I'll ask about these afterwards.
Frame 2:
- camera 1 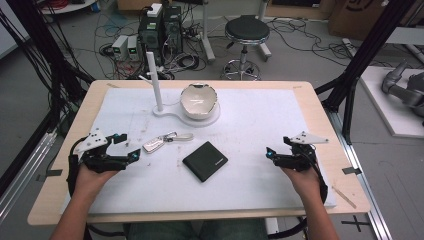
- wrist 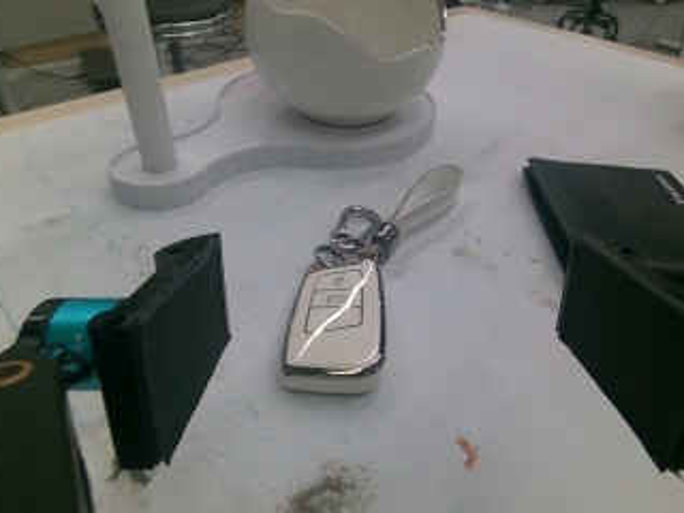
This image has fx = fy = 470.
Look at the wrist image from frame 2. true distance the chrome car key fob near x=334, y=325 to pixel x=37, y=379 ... 129 mm
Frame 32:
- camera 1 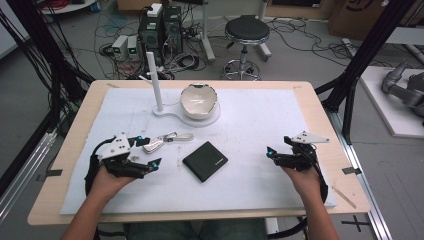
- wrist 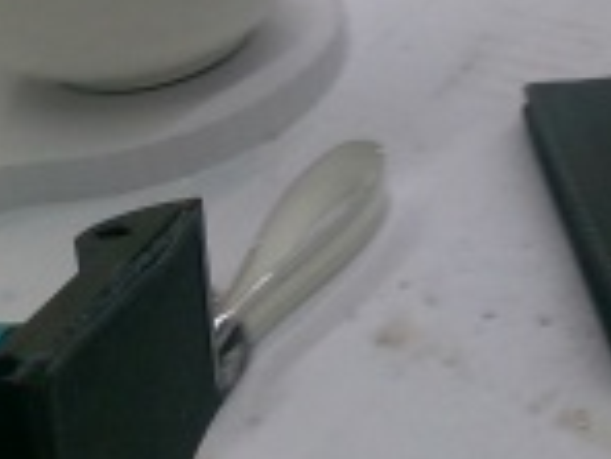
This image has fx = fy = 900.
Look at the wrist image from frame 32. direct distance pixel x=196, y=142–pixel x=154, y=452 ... 205 mm
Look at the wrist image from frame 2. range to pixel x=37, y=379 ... 64 mm
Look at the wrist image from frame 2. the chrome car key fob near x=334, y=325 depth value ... 186 mm
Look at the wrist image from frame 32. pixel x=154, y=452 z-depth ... 91 mm
